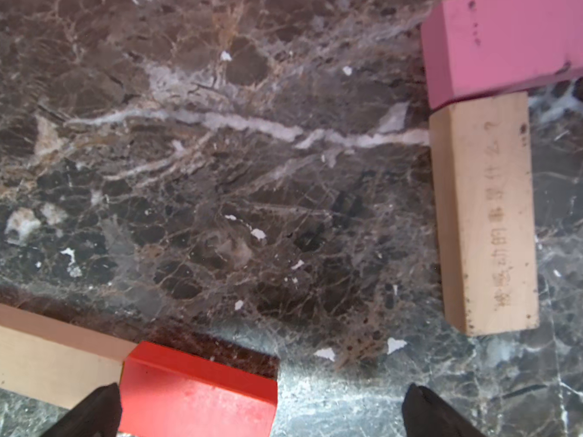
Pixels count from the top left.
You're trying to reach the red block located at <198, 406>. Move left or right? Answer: left
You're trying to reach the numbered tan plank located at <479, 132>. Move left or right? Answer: right
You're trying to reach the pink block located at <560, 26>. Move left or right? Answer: right
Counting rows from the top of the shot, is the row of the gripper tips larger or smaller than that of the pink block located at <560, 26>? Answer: larger
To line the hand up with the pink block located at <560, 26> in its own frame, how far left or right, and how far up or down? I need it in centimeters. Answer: 9.3 centimeters to the right, 10.2 centimeters up
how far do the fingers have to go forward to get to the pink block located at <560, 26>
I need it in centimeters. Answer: 4.6 centimeters
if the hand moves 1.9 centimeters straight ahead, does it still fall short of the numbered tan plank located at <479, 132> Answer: yes
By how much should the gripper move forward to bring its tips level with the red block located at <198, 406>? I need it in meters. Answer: 0.005 meters
